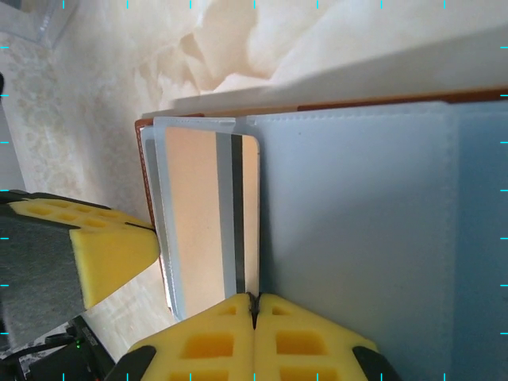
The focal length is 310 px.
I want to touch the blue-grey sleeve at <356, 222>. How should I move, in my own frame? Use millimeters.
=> 20 to the right, 39 up, 14 back
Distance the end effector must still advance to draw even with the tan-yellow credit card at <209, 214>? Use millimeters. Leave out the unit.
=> 23
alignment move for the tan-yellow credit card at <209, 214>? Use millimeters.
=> 16 to the left, 20 up
